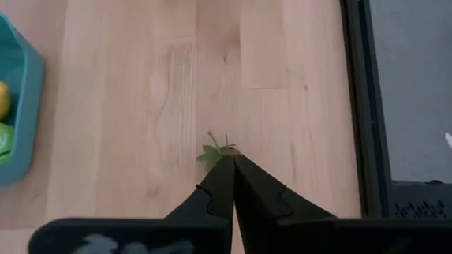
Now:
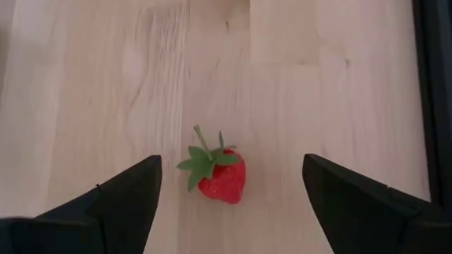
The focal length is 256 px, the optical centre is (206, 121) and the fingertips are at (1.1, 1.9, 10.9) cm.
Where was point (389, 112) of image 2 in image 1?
[332, 121]
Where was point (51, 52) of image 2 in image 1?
[95, 76]
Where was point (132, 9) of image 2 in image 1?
[155, 47]
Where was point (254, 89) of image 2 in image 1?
[245, 105]
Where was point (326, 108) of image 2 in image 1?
[293, 118]
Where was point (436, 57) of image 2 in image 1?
[358, 84]
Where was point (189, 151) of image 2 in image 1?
[204, 148]
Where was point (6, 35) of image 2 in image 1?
[57, 62]
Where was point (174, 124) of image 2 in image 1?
[191, 129]
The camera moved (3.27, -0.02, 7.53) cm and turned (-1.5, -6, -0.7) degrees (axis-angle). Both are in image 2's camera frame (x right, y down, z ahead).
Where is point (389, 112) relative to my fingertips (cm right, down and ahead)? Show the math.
In image 1: (332, 121)
Lens distortion: small
Without the rotation = (332, 121) rotated by (1.5, 6, 0.7) degrees = (367, 116)
Disparity in x = 367 - 389 = -22 px
Pixels from centre = 367 - 206 = 161 px
Depth = (focal length * move right - pixels from centre * move ahead) / disparity = (256 * 3.27 - 161 * 7.53) / (-22) = (837.12 - 1212.33) / (-22) = -375.21 / (-22) = 17.1 cm
Right of the camera = (x - centre x) * depth / focal length = (389 - 206) * 17.1 / 256 = 12.2 cm
Down from the camera = (y - centre y) * depth / focal length = (112 - 121) * 17.1 / 256 = -0.6 cm
From the fingertips = (right, down, depth) - fingertips = (12.2, -0.6, 17.1) - (1.1, 1.9, 10.9) = (11.1, -2.5, 6.2) cm
If I closed now, would that point be between the fingertips? no
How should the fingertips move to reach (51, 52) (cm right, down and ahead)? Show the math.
In image 1: (95, 76)
Lens distortion: small
Without the rotation = (95, 76) rotated by (1.5, 6, 0.7) degrees = (126, 70)
Disparity in x = 126 - 51 = 75 px
Pixels from centre = 126 - 206 = -80 px
Depth = (focal length * move right - pixels from centre * move ahead) / disparity = (256 * 3.27 - (-80) * 7.53) / 75 = (837.12 - (-602.4)) / 75 = 1439.52 / 75 = 19.2 cm
Right of the camera ~ -11.8 cm
Down from the camera ~ -5.2 cm
From the fingertips = (right, down, depth) - fingertips = (-11.8, -5.2, 19.2) - (1.1, 1.9, 10.9) = (-12.9, -7.1, 8.3) cm
If I closed now, would that point be between the fingertips? no
